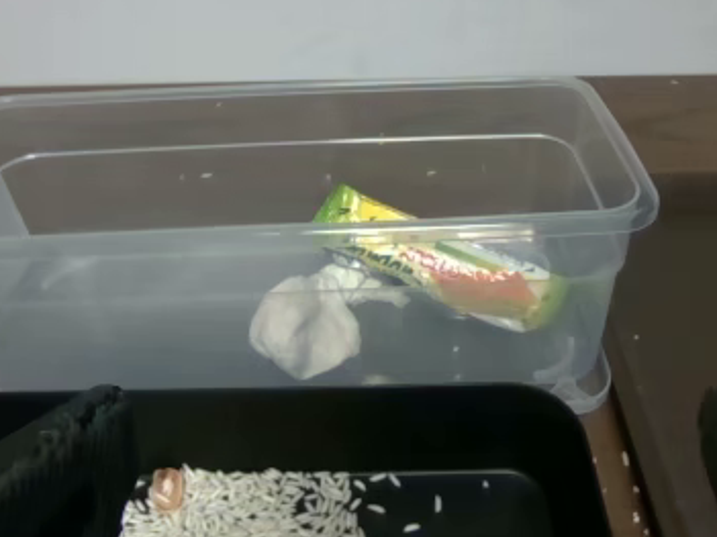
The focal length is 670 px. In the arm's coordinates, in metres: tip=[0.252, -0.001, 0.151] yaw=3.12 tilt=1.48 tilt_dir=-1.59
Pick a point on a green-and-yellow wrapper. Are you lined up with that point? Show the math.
Green-and-yellow wrapper: at (495, 286)
Spot straight below the gripper: below the picture
Gap right in the picture ≈ 0.031 m
Gap up in the picture ≈ 0.138 m
Picture right, in the arm's axes = (cos(yaw), sin(yaw)) = (cos(3.12), sin(3.12)) = (-1.000, 0.022)
Picture up, in the arm's axes = (-sin(yaw), cos(yaw)) = (-0.022, -1.000)
Move = gap right · picture right + gap up · picture up = 0.031 · (-1.000, 0.022) + 0.138 · (-0.022, -1.000) = (-0.034, -0.137) m
Target = tip + move = (0.252, -0.001) + (-0.034, -0.137) = (0.218, -0.138) m
Distance to move = √((-0.034)² + (-0.137)²) = 0.141 m
Lined up (within 0.02 m)? 0.141 ≥ 0.02, so no
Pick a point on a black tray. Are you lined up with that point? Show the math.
Black tray: at (448, 435)
Spot straight below the gripper: below the picture
Gap right in the picture ≈ 0.014 m
Gap up in the picture ≈ 0.110 m
Picture right, in the arm's axes = (cos(yaw), sin(yaw)) = (cos(3.12), sin(3.12)) = (-1.000, 0.022)
Picture up, in the arm's axes = (-sin(yaw), cos(yaw)) = (-0.022, -1.000)
Move = gap right · picture right + gap up · picture up = 0.014 · (-1.000, 0.022) + 0.110 · (-0.022, -1.000) = (-0.016, -0.110) m
Target = tip + move = (0.252, -0.001) + (-0.016, -0.110) = (0.236, -0.111) m
Distance to move = √((-0.016)² + (-0.110)²) = 0.111 m
Lined up (within 0.02 m)? 0.111 ≥ 0.02, so no
